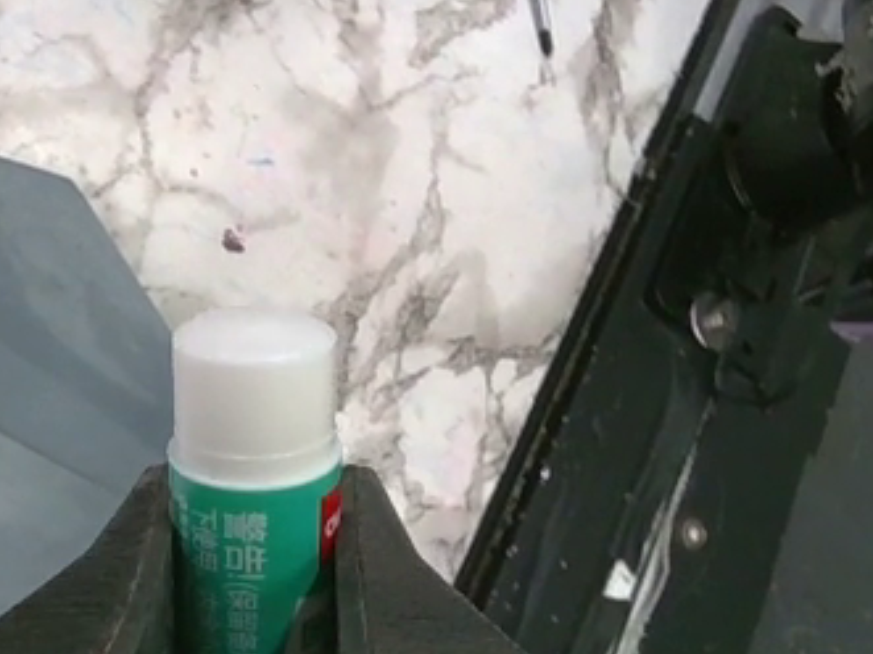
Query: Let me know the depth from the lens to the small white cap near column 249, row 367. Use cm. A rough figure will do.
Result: About 10cm
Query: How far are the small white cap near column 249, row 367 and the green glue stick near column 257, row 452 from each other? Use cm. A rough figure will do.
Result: About 1cm
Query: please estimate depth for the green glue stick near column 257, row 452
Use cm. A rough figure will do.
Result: About 11cm
